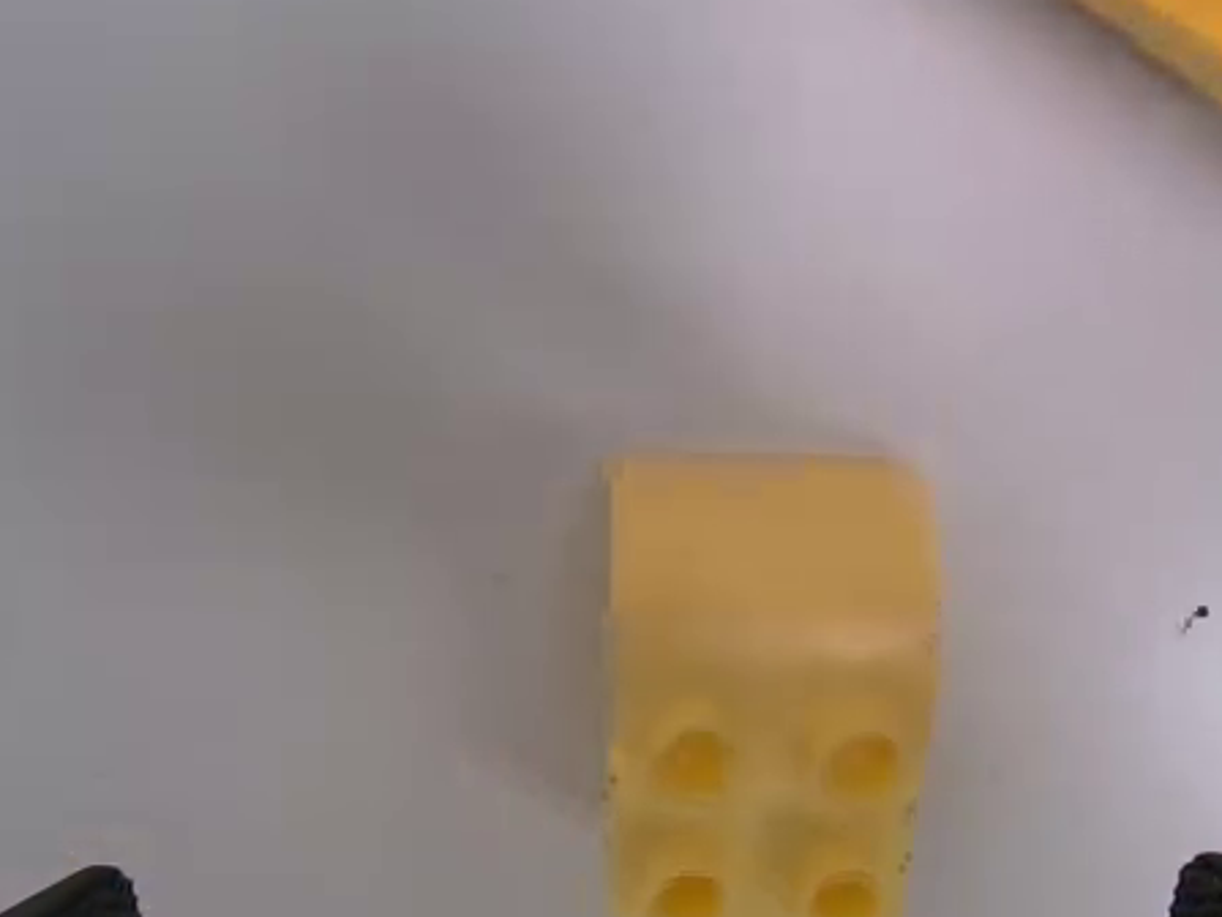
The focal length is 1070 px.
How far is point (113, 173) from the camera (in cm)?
9.9
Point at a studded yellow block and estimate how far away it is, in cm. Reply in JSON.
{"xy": [773, 577], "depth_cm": 9.8}
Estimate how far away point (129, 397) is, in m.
0.11
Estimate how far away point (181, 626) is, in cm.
11.6
